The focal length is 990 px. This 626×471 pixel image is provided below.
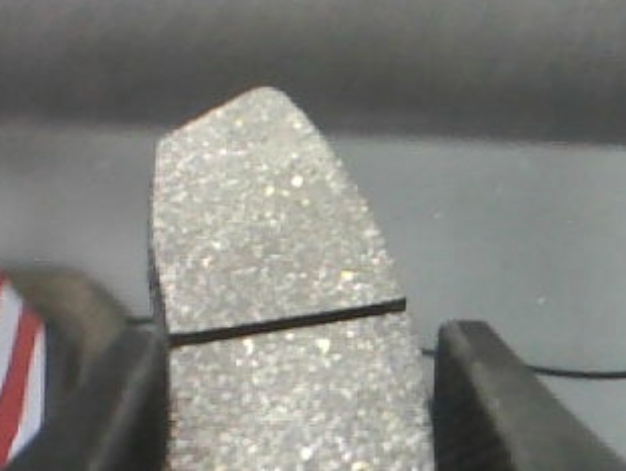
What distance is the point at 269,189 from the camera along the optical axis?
0.486 feet

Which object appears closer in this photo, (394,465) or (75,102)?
(394,465)

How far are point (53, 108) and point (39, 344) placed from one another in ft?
2.13

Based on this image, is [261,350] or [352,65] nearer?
[261,350]

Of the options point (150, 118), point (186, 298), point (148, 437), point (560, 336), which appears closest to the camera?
point (148, 437)

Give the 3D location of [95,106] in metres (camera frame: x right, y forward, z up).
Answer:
(-0.088, 0.402, 0.052)

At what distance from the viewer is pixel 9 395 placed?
91.9 cm

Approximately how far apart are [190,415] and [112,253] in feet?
3.69

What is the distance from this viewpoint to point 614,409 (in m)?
1.19

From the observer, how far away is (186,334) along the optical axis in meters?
0.13

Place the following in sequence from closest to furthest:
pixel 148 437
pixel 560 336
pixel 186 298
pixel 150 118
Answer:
pixel 148 437 → pixel 186 298 → pixel 150 118 → pixel 560 336

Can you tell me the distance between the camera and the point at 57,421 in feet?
0.33

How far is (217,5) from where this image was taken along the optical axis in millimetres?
400

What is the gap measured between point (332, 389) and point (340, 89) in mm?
288

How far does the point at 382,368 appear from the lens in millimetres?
127

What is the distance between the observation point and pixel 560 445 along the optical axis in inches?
3.72

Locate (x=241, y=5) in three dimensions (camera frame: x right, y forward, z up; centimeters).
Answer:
(-2.9, 40.1, 9.4)

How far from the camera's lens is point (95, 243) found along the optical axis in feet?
4.03

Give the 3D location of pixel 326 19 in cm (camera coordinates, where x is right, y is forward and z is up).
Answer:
(0.6, 40.3, 8.9)

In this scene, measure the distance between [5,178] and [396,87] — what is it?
94.9 centimetres

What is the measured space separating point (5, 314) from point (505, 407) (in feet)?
2.80

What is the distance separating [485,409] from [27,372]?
3.016ft

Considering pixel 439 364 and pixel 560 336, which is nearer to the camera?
pixel 439 364
